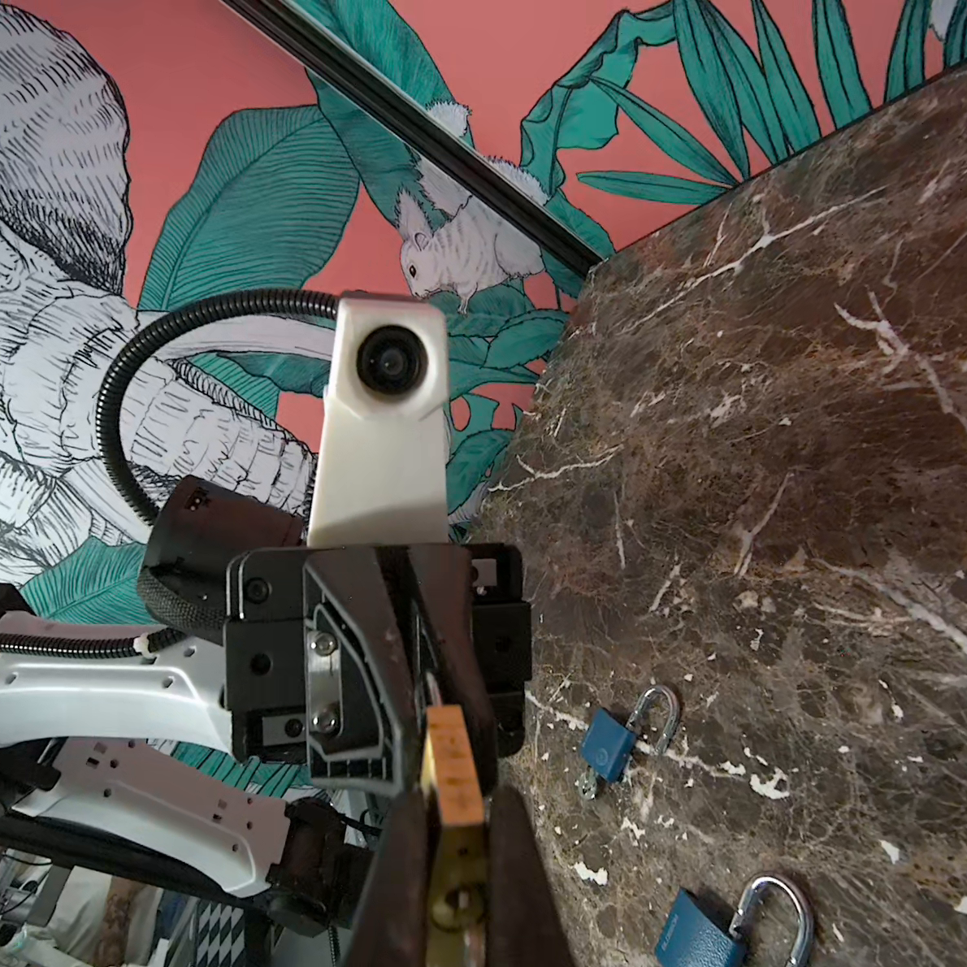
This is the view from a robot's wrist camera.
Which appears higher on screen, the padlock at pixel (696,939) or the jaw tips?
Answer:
the jaw tips
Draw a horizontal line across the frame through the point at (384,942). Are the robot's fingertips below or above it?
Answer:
above
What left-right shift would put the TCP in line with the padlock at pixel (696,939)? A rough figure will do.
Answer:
124 millimetres to the right
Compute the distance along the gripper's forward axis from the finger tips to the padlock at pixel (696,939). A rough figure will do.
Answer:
87 millimetres
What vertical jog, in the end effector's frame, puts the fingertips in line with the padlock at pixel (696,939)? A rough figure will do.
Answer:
212 millimetres down
